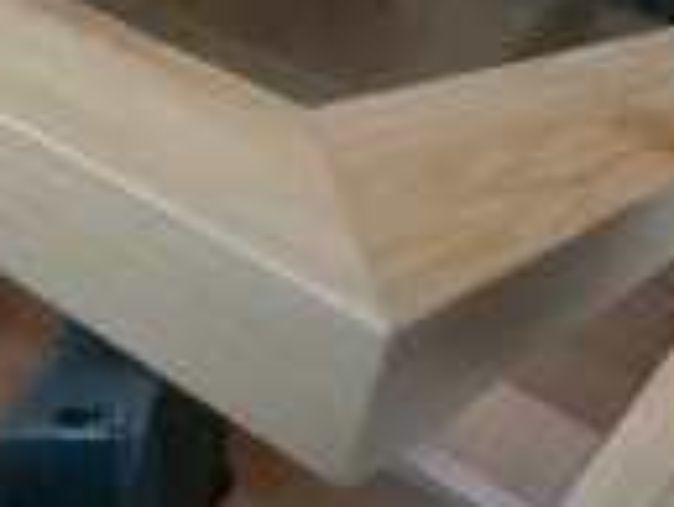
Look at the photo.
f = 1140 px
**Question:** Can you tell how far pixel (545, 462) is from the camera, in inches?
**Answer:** 10.3 in

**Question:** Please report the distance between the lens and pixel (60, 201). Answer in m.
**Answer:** 0.084 m

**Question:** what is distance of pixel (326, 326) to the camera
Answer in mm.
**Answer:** 73 mm

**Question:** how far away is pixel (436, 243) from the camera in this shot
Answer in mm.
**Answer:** 83 mm

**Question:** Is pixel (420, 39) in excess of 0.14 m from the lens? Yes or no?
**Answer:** yes

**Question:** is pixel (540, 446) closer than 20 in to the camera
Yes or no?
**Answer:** yes

